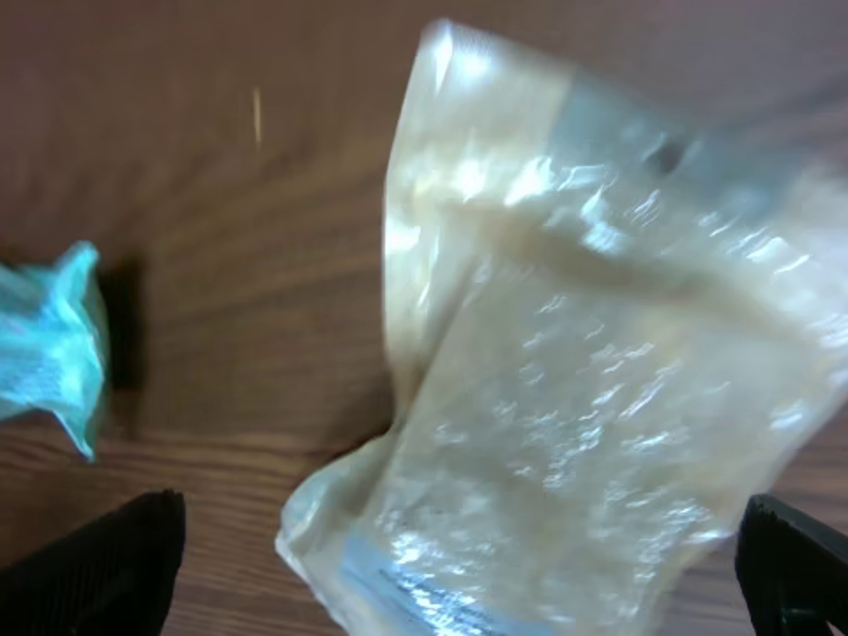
**Question:** Tell me the along-axis distance from the gripper's tips to the teal packet.
A: 13.4 cm
B: 7.8 cm
C: 40.0 cm
D: 23.2 cm
**Answer:** A

**Question:** How far do I need to slide sideways to line up with the teal packet?
A: 17.8 cm right
B: 17.8 cm left
**Answer:** B

